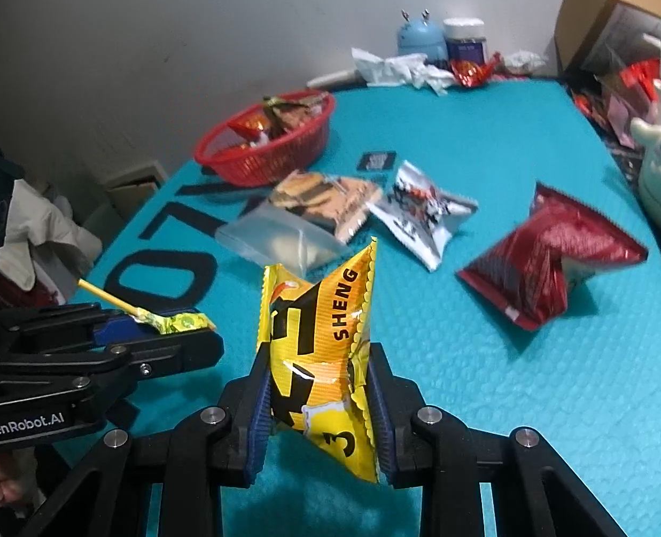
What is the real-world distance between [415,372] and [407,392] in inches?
3.78

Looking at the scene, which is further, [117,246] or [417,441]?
[117,246]

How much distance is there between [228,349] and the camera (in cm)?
22.5

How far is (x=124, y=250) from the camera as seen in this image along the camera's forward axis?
363 mm

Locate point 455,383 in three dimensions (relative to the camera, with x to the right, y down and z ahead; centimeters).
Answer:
(6.9, 6.4, 16.6)

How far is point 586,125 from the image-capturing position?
27.2 centimetres

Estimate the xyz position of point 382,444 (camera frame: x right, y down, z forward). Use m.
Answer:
(0.014, 0.046, 0.076)

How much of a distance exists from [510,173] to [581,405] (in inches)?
8.36

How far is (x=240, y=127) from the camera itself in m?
0.377

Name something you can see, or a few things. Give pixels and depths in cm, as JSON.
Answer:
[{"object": "yellow snack packet", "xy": [322, 356], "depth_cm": 9.8}]

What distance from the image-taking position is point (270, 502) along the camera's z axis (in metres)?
0.145

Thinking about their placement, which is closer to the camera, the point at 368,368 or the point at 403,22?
the point at 368,368

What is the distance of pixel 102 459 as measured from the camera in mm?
53

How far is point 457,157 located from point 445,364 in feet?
0.709

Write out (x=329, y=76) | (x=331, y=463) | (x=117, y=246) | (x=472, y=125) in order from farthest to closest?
(x=329, y=76) > (x=117, y=246) > (x=472, y=125) > (x=331, y=463)

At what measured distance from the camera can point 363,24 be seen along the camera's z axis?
0.480 m

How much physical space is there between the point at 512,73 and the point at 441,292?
0.450 meters

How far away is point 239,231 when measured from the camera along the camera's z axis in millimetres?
244
